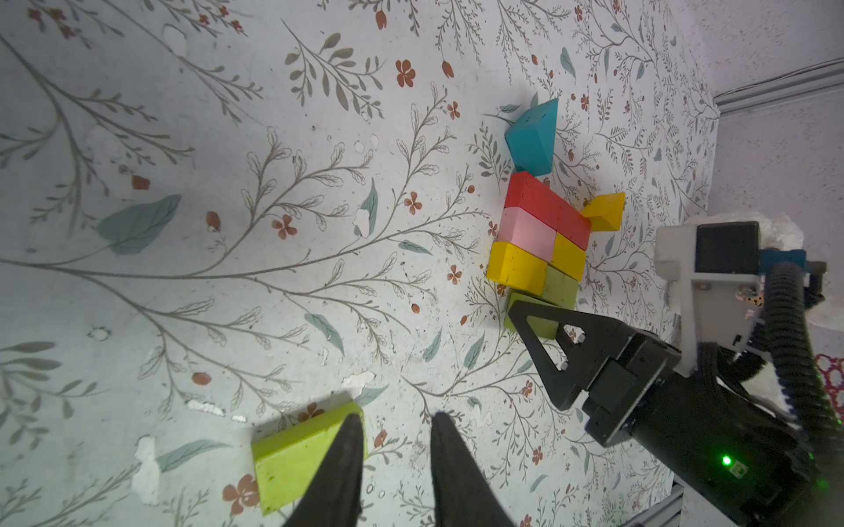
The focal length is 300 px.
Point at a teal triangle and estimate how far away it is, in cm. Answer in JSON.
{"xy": [531, 136], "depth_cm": 23.3}
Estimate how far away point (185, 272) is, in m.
0.138
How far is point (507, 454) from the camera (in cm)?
27.3
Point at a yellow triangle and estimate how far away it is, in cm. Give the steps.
Position in the image: (605, 212)
Edge pixels: (602, 195), (605, 231)
Span in the image = sqrt((605 - 602)^2 + (231 - 195)^2) = 36 px
Actual span: about 3.9 cm
Depth = focal length * actual span / span in the image = 300 * 3.9 / 36 = 32.5 cm
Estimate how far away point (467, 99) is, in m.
0.226
